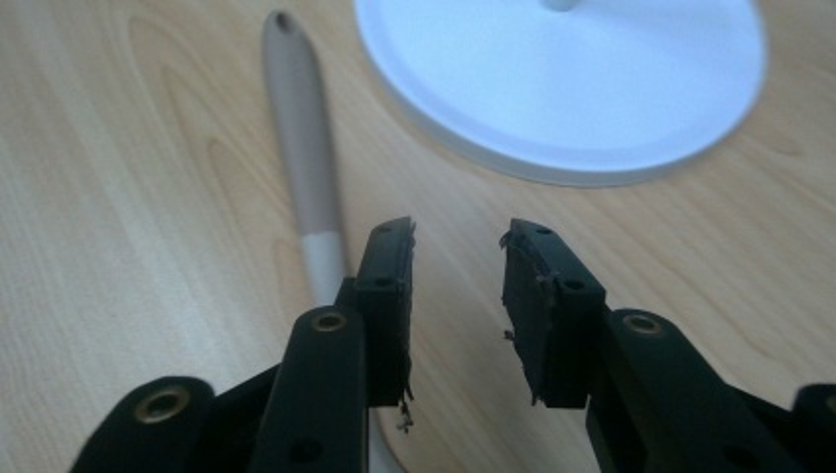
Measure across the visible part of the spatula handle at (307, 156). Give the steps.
True span ≈ 2.2 cm
Edge pixels: (282, 162), (334, 151)
Span in the image = sqrt((334 - 282)^2 + (162 - 151)^2) = 53 px
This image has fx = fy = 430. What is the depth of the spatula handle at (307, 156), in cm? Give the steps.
Distance from the camera = focal length * true span / span in the image = 430 * 2.2 / 53 = 17.8 cm
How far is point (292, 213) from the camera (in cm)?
17.7
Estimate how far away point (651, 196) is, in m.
0.189
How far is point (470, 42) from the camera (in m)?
0.206
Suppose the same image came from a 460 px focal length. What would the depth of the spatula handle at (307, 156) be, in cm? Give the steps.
Distance from the camera = focal length * true span / span in the image = 460 * 2.2 / 53 = 19.1 cm
